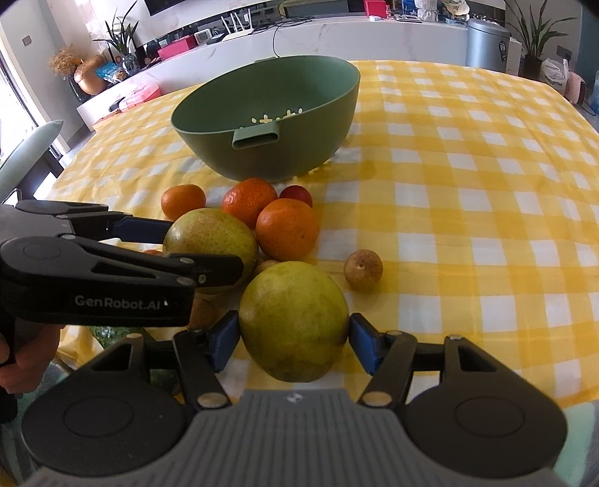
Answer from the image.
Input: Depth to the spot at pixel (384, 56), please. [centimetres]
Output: I'd say 128.7 cm.
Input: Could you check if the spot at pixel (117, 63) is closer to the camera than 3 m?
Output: Yep
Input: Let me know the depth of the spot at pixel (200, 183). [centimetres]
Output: Maybe 29.7 cm.
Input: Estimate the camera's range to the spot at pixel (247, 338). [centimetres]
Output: 12.2 cm from the camera.
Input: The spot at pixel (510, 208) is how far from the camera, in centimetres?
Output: The spot at pixel (510, 208) sits about 20.2 cm away.
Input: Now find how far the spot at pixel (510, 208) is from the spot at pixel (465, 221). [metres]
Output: My estimate is 0.058 m.
